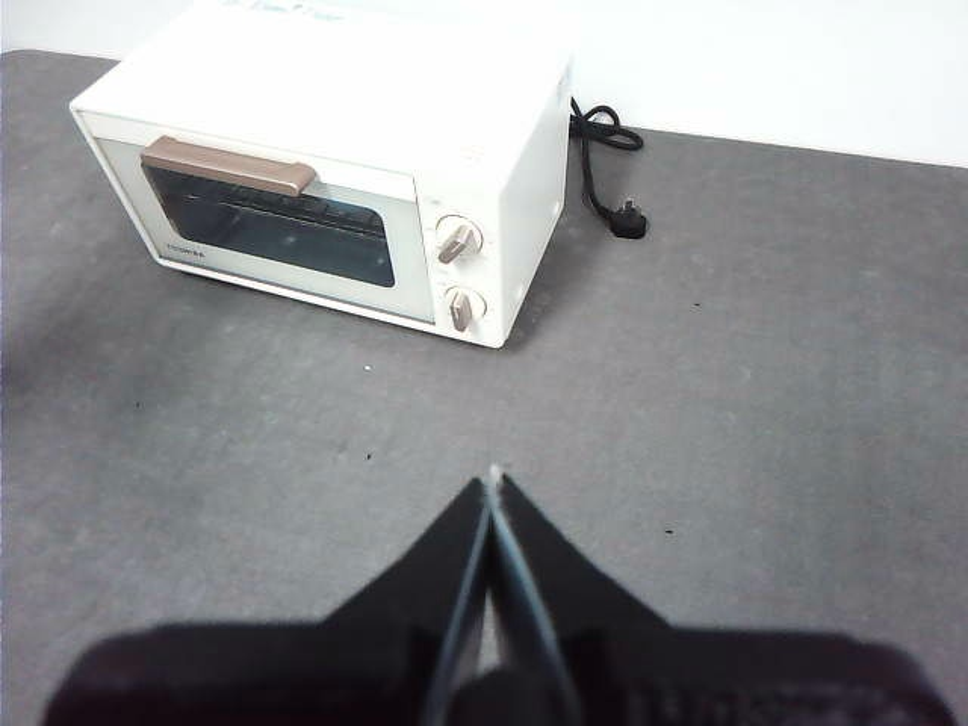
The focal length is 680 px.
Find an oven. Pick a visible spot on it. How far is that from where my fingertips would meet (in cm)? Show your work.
Where the fingertips would meet: at (495, 492), depth: about 13.4 cm
Oven: at (378, 91), depth: about 53.3 cm
Ahead = object depth - fingertip depth = 53.3 - 13.4 = 39.9 cm
Right of the fingertips: about -9.1 cm
Down from the fingertips: about -23.6 cm
Total distance = sqrt(ahead^2 + right^2 + down^2) = sqrt(39.9^2 + (-9.1)^2 + (-23.6)^2) = 47.2 cm
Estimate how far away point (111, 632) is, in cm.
47.8
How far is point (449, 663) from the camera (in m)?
0.083
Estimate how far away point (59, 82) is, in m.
0.928
